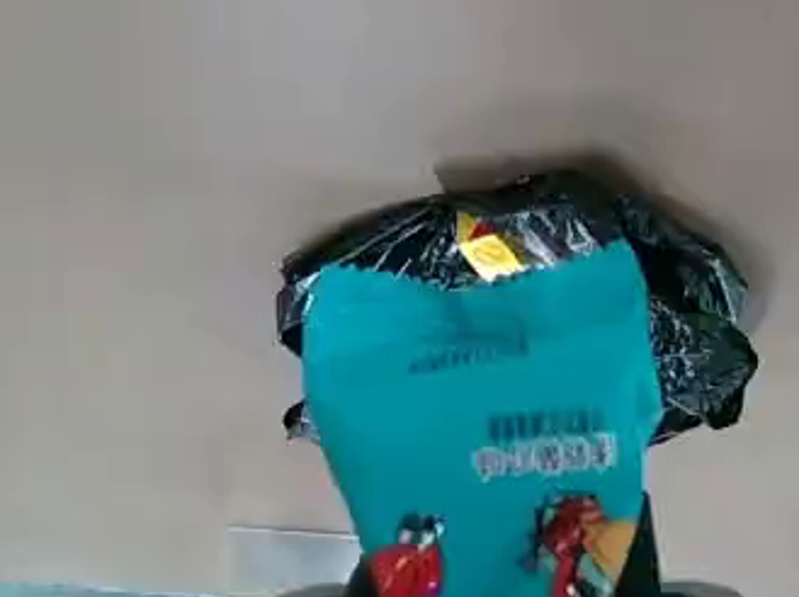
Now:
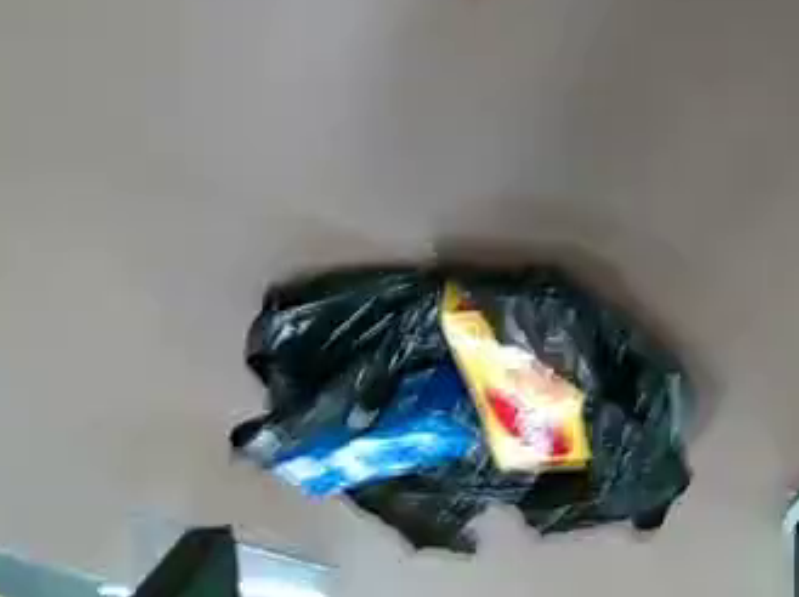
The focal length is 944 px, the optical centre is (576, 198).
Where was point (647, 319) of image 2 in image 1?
[673, 206]
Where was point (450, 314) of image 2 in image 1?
[467, 244]
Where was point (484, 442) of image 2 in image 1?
hidden
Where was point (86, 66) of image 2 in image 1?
[37, 67]
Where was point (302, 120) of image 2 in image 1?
[266, 72]
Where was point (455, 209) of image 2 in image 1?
[446, 133]
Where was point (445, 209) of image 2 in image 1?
[436, 136]
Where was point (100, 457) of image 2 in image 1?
[176, 473]
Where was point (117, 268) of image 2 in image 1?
[133, 274]
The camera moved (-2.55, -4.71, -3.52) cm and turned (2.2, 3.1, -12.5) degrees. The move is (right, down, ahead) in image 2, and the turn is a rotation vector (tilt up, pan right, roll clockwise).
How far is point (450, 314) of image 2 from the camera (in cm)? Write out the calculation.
Same point in image 1: (467, 244)
Lens distortion: small
Without the rotation = (467, 244) rotated by (-2.2, -3.1, 12.5) degrees = (404, 250)
Disparity in y = 250 - 314 = -64 px
Pixels from centre = 250 - 198 = 52 px
Depth = (focal length · move down - pixels from centre · move ahead) / disparity = (944 · (-4.71) - 52 · (-3.52)) / (-64) = (-4446.24 - (-183.04)) / (-64) = -4263.2 / (-64) = 66.6 cm
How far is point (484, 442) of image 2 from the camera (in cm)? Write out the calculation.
Same point in image 1: hidden, so can't triangulate
Depth ≈ 79.2 cm
